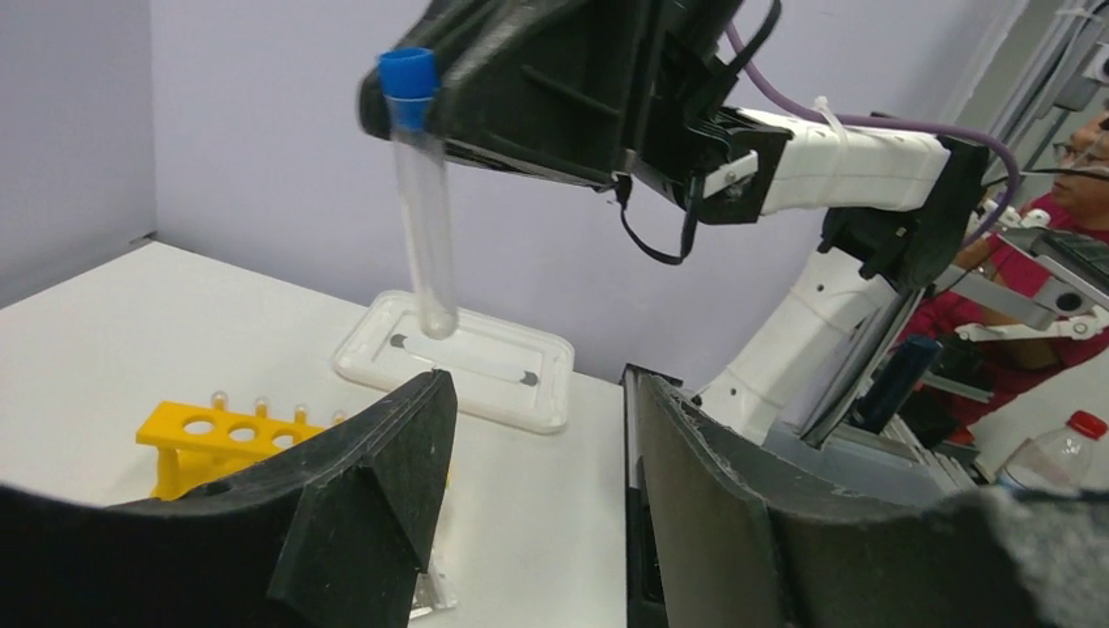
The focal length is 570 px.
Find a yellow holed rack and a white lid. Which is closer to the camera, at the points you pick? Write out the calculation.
Yellow holed rack: pixel (213, 441), depth ≈ 41.8 cm
White lid: pixel (506, 360), depth ≈ 79.0 cm
Compare the depths: 41.8 < 79.0
Answer: yellow holed rack
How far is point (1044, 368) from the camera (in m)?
1.435
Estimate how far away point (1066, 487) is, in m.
0.644
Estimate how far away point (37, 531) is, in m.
0.037
